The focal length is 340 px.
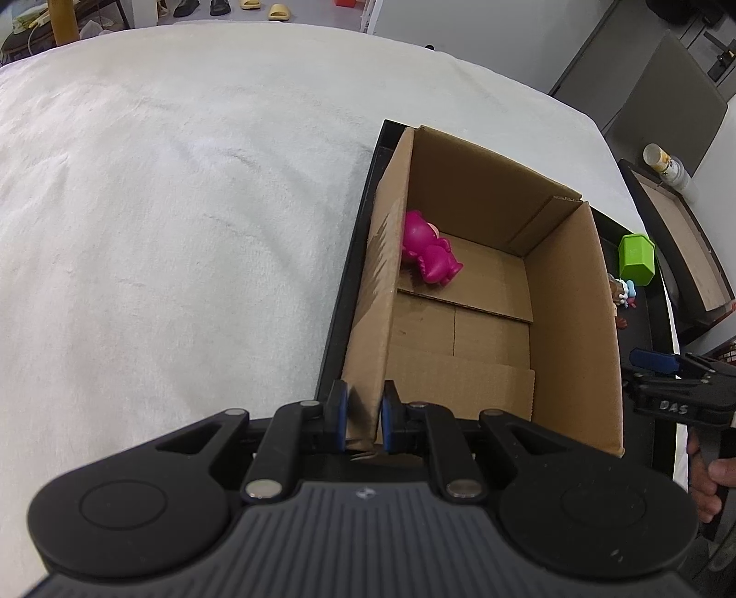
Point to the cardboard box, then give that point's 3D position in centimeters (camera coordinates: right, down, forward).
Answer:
(571, 331), at (13.5, 1.6, 19.5)

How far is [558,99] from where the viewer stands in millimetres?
1151

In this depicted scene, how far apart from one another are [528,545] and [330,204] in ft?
0.84

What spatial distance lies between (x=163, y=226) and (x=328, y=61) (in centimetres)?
30.8

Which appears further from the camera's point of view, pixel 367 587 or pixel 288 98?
pixel 288 98

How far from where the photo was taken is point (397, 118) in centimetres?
33.4

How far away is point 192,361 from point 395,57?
47.1 cm

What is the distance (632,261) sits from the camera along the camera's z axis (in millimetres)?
299

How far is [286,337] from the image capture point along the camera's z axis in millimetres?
212

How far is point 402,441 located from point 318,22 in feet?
5.89

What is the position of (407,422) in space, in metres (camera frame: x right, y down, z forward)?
(0.013, 0.034, 0.097)

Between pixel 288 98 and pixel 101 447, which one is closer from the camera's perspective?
pixel 101 447

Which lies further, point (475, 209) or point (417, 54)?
point (417, 54)

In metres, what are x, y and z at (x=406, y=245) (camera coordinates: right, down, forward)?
(0.028, -0.041, 0.225)

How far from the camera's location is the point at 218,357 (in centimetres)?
19.6

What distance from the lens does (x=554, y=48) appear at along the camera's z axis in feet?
3.17

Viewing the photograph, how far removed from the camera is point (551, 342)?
0.21m

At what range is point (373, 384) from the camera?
0.13 metres
